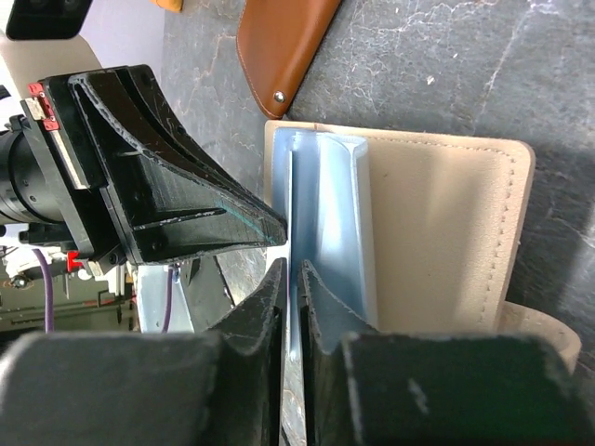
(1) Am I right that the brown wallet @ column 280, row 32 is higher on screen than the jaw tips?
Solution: Yes.
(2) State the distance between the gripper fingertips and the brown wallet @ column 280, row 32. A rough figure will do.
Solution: 12 cm.
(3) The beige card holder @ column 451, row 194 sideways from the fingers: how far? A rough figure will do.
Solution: Right: 4 cm.
